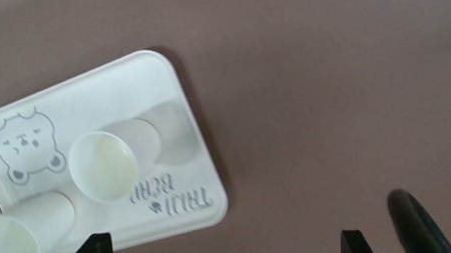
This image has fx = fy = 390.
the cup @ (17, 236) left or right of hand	left
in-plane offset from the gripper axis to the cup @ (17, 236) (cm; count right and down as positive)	[-25, 13]
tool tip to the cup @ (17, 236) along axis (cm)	25
